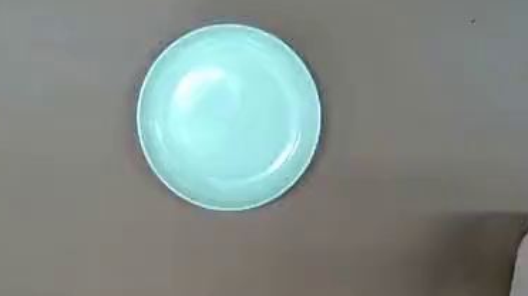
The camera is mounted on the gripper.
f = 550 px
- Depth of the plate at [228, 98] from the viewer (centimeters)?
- 60.9 centimeters
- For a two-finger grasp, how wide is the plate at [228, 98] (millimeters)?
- 200 millimeters
